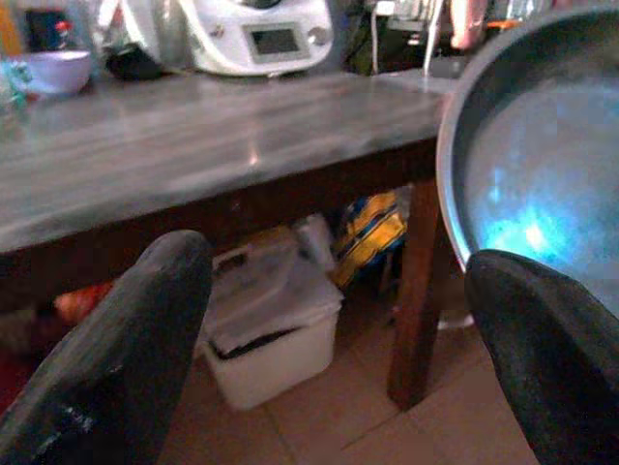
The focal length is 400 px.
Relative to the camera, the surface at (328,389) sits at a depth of 96 centimeters.
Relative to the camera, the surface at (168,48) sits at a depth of 84 centimeters.
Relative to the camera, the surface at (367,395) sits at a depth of 95 centimeters.
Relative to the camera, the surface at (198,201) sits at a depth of 33 centimeters.
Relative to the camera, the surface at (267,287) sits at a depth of 90 centimeters.
